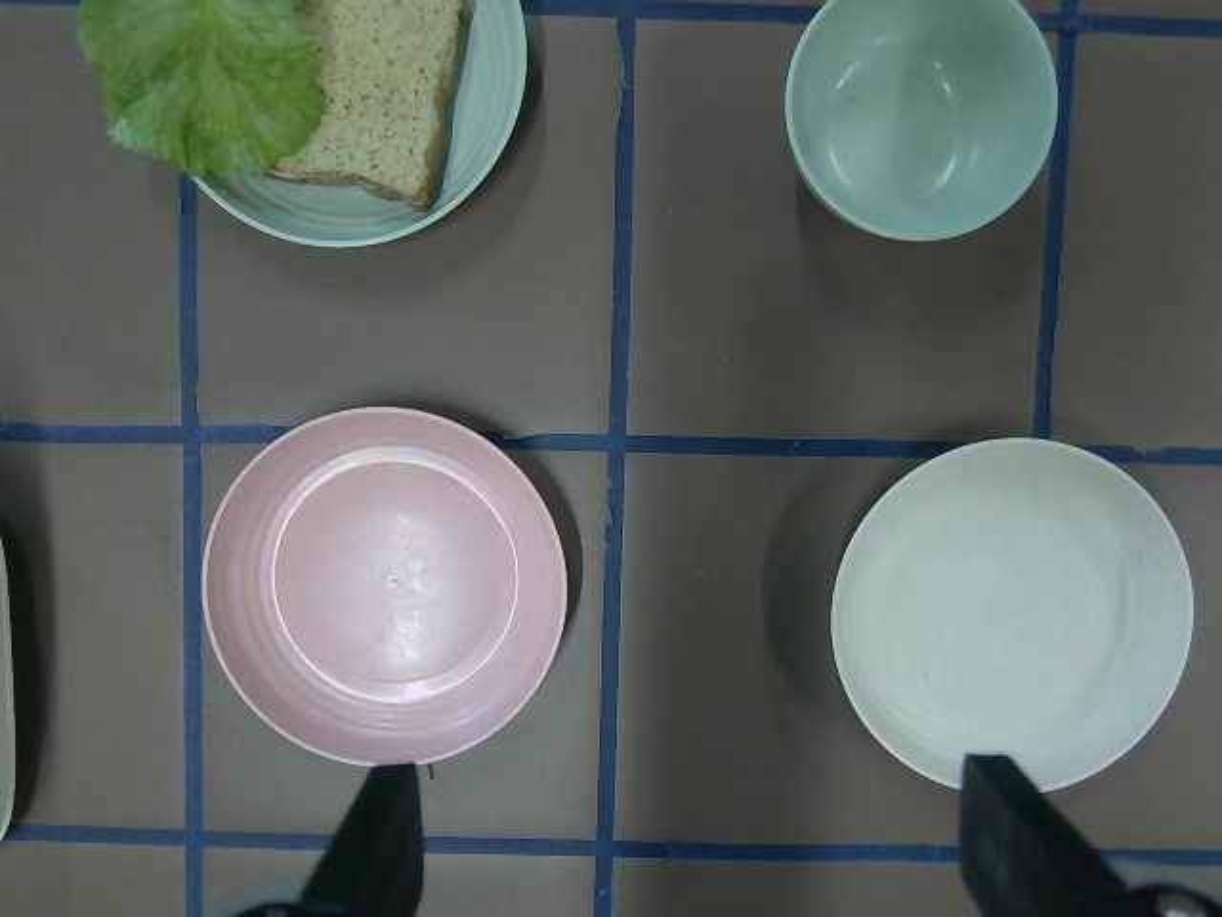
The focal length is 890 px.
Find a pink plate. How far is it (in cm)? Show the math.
Pixel: (384, 558)
Edge pixels: (203, 587), (566, 587)
Span in pixels = 566 - 203 = 363 px
Real span ≈ 20.4 cm
Depth = focal length × real span / span in pixels = 890 × 20.4 / 363 = 50.0 cm
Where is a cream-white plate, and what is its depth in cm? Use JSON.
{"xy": [1012, 602], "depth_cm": 50.8}
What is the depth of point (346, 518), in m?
0.510
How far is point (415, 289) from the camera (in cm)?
50.2
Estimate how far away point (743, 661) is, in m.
0.518
